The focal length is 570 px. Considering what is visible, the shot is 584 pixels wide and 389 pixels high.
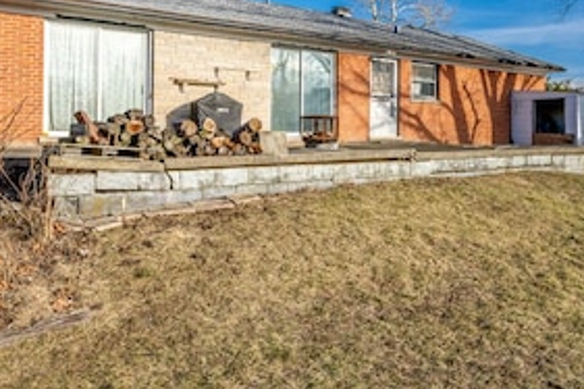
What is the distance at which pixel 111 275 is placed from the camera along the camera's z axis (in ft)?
16.1

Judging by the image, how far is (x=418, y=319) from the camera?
3.98 m

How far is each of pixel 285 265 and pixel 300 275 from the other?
0.22 m

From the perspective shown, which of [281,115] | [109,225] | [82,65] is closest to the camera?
[109,225]

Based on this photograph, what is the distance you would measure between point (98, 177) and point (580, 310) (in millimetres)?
4462

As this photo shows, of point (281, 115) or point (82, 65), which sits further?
point (281, 115)

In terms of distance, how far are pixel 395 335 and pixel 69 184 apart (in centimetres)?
347

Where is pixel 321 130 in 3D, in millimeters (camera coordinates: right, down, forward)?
(675, -1348, 11856)

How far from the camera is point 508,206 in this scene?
6.81 meters

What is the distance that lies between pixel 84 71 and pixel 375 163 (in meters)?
5.11

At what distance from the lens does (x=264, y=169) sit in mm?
6859

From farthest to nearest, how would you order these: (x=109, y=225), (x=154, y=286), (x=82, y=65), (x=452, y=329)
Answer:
(x=82, y=65)
(x=109, y=225)
(x=154, y=286)
(x=452, y=329)

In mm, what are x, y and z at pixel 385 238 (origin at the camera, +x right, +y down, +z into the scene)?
(953, 427, 5617)

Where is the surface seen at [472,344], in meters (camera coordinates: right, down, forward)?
(1.16, 0.95, 3.54)

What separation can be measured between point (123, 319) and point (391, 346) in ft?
5.94

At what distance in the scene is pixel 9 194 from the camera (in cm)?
598

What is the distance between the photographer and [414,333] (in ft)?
12.3

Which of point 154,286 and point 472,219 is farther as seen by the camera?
point 472,219

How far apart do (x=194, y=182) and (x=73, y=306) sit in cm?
222

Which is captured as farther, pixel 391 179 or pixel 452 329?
pixel 391 179

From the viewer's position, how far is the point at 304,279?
4.75 meters

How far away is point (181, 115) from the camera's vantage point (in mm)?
10654

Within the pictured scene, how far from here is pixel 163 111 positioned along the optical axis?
10.5 meters
